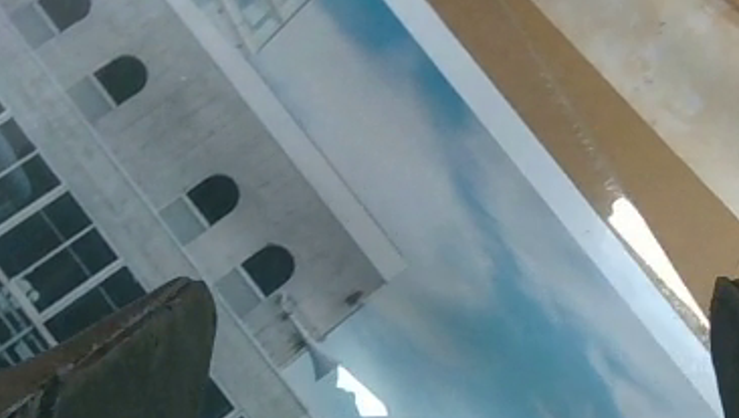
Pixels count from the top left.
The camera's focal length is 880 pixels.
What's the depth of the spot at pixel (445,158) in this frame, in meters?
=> 0.358 m, roughly.
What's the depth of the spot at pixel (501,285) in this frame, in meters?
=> 0.351 m, roughly.
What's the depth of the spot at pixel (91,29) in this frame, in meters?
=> 0.356 m, roughly.
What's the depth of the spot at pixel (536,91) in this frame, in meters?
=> 0.367 m, roughly.
